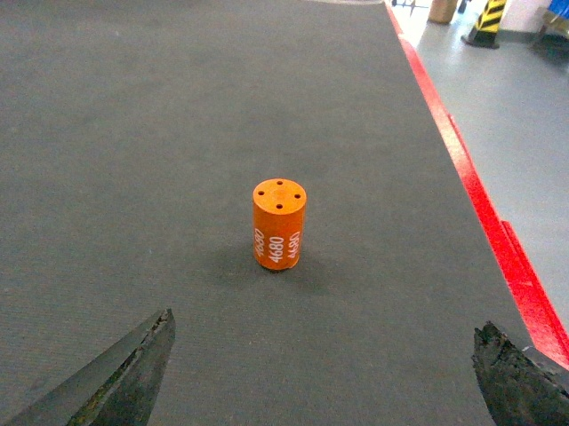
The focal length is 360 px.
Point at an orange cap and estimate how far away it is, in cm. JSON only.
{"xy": [279, 199], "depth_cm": 29.7}
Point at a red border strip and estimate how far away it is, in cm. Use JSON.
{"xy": [548, 333], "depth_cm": 31.2}
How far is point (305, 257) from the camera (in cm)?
35.7
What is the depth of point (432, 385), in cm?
27.3
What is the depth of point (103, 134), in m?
0.49
